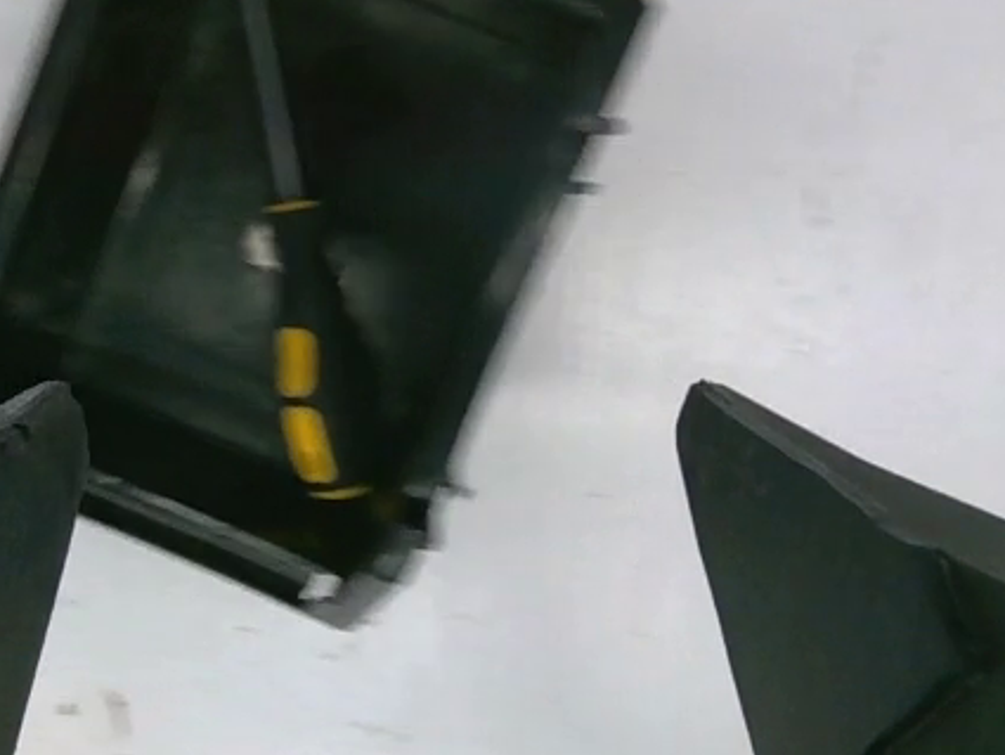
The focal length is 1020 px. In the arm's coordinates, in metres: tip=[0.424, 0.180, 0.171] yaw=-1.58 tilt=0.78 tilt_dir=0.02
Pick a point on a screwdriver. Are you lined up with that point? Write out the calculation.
Screwdriver: at (327, 396)
Spot straight below the gripper: (407, 289)
Gap right in the image ≈ -0.022 m
Gap up in the image ≈ -0.028 m
Image right, in the arm's axes = (cos(yaw), sin(yaw)) = (cos(-1.58), sin(-1.58)) = (-0.009, -1.000)
Image up, in the arm's axes = (-sin(yaw), cos(yaw)) = (1.000, -0.009)
Move = gap right · image right + gap up · image up = -0.022 · (-0.009, -1.000) + (-0.028) · (1.000, -0.009) = (-0.028, 0.022) m
Target = tip + move = (0.424, 0.180) + (-0.028, 0.022) = (0.396, 0.202) m
Length of the move = √((-0.028)² + 0.022²) = 0.036 m
Lined up (within 0.02 m)? 0.036 ≥ 0.02, so no
